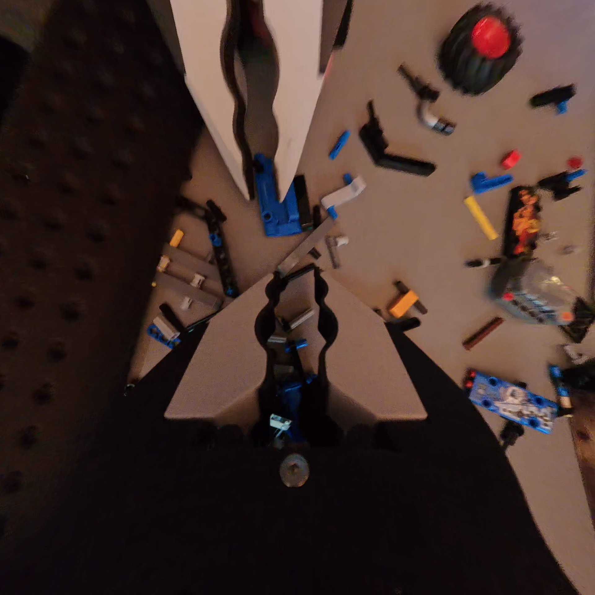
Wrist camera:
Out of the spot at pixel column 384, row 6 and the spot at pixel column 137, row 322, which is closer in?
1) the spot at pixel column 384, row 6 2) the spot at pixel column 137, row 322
2)
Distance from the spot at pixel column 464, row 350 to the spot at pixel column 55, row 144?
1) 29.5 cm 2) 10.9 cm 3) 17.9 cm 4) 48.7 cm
1)
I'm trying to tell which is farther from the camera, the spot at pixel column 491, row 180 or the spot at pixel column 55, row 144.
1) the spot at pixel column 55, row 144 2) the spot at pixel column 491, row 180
2)
